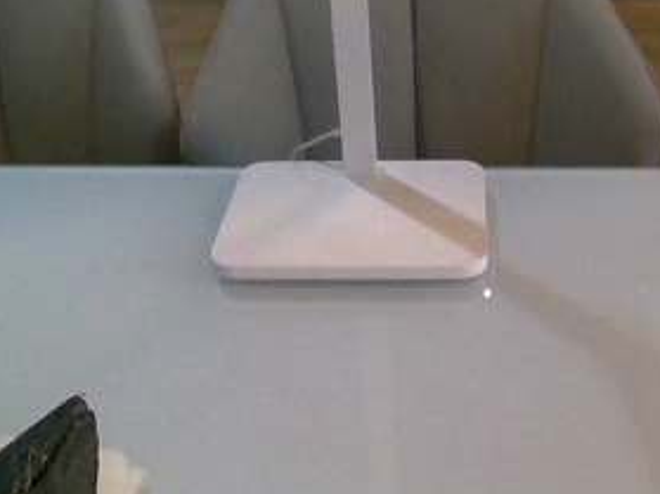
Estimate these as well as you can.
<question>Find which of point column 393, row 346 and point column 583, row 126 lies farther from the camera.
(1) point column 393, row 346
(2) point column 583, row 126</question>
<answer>2</answer>
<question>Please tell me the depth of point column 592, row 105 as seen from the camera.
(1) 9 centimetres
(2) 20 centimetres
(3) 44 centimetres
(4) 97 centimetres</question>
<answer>4</answer>
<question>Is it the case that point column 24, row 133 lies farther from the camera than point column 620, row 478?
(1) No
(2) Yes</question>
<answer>2</answer>
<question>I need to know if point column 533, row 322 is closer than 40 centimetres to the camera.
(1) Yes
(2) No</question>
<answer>2</answer>
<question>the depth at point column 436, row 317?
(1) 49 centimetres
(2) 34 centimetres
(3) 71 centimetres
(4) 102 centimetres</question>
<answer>3</answer>
